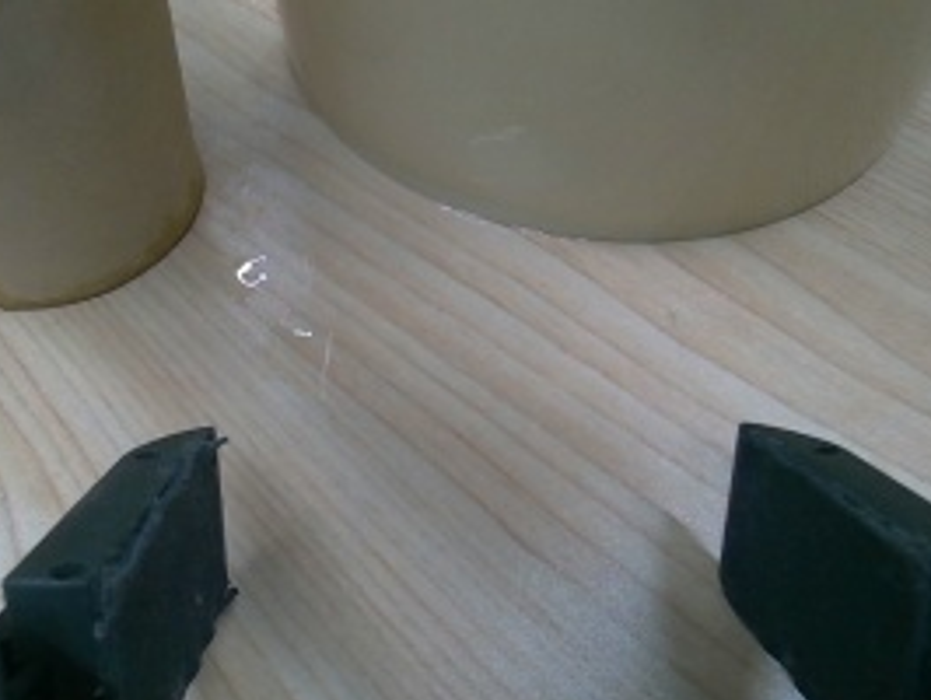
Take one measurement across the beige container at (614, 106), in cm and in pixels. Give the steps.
Actual size ≈ 10.6 cm
Edge pixels: (323, 120), (904, 120)
Apparent size = 904 - 323 = 581 px
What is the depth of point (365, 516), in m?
0.110
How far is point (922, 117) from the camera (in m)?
0.153
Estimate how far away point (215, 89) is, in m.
0.158
